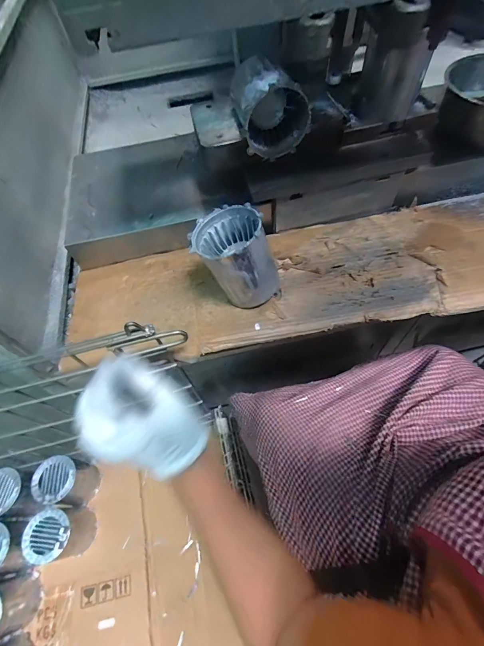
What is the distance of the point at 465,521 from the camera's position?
21.9 centimetres

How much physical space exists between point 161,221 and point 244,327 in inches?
9.03

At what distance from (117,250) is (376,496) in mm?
541

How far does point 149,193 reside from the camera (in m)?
0.556

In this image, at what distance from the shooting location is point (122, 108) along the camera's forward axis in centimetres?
96.2

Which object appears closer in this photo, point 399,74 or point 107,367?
point 107,367

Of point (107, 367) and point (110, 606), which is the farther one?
point (110, 606)

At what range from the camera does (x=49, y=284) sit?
1.774ft

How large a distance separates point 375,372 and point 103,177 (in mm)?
632

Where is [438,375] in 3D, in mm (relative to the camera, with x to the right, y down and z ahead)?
(350, 93, 564)

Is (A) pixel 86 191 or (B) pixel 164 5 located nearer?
(B) pixel 164 5

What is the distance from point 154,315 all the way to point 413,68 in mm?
482

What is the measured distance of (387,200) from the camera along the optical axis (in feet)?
1.797

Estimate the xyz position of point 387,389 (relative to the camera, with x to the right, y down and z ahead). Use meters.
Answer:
(0.273, 0.125, 0.593)

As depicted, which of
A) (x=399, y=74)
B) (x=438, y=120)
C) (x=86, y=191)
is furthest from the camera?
(x=86, y=191)

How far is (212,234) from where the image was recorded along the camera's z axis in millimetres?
443

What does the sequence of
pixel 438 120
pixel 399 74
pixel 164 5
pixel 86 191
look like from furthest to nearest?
pixel 86 191, pixel 438 120, pixel 399 74, pixel 164 5

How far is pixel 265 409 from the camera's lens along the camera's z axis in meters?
0.625

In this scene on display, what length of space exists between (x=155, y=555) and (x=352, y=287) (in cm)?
66.1

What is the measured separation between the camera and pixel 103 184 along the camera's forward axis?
55.8 centimetres

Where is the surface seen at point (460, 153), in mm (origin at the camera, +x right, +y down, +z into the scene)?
(360, -279, 523)

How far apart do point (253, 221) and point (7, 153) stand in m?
0.431

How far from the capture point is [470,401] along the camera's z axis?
1.677 feet
